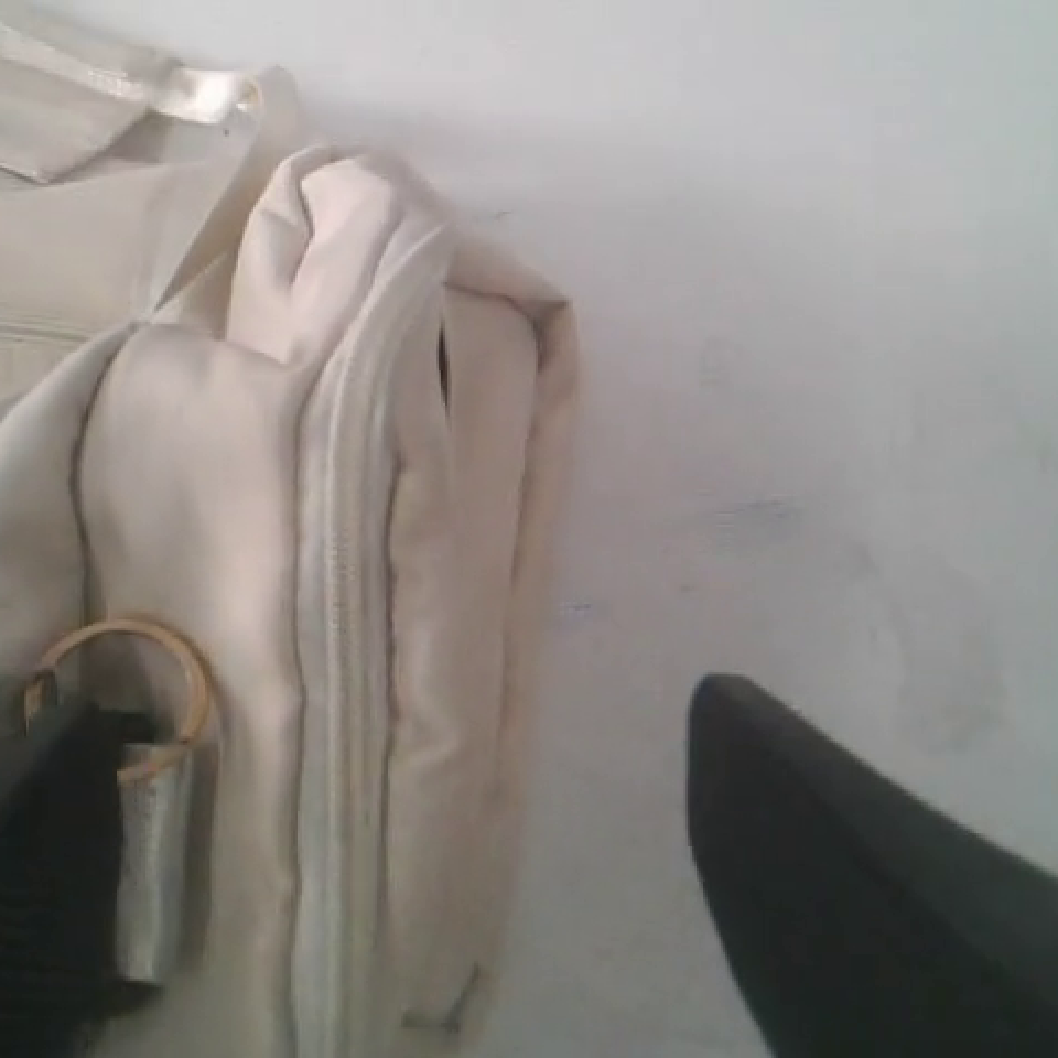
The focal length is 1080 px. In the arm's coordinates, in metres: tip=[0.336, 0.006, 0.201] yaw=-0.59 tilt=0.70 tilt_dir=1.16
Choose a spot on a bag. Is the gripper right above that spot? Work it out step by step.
Bag: at (305, 472)
Where the gripper would land: (438, 820)
Gap right in the picture ≈ -0.021 m
Gap up in the picture ≈ 0.055 m
Picture right, in the arm's axes = (cos(yaw), sin(yaw)) = (cos(-0.59), sin(-0.59)) = (0.831, -0.556)
Picture up, in the arm's axes = (-sin(yaw), cos(yaw)) = (0.556, 0.831)
Move = gap right × picture right + gap up × picture up = -0.021 × (0.831, -0.556) + 0.055 × (0.556, 0.831) = (0.013, 0.057) m
Target = tip + move = (0.336, 0.006) + (0.013, 0.057) = (0.349, 0.063) m
Distance to move = √(0.013² + 0.057²) = 0.058 m
Lined up (within 0.02 m)? 0.058 ≥ 0.02, so no
